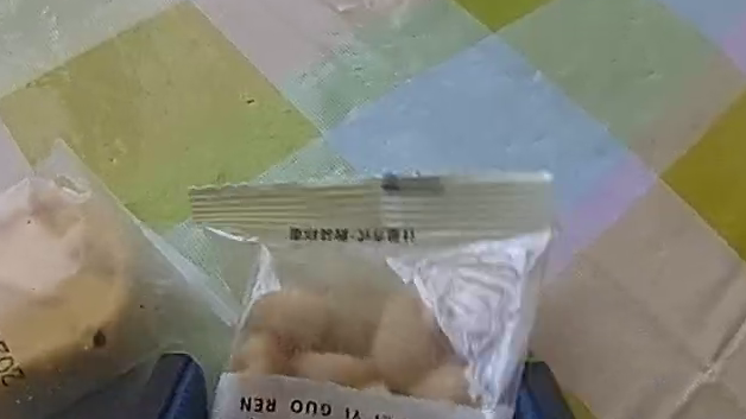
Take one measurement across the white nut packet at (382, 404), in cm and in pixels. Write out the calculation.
Physical size ≈ 4.6 cm
Opposite edges: (213, 403), (514, 406)
Apparent size = √((514 − 213)² + (406 − 403)²) = 301 px
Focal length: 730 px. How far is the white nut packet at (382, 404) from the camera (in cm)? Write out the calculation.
Distance from the camera = focal length × physical size ÷ apparent size = 730 × 4.6 ÷ 301 = 11.2 cm
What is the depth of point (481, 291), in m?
0.117
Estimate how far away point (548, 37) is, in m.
0.184
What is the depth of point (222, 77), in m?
0.167
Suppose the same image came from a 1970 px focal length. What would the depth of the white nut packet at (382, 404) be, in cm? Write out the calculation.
Distance from the camera = focal length × physical size ÷ apparent size = 1970 × 4.6 ÷ 301 = 30.1 cm
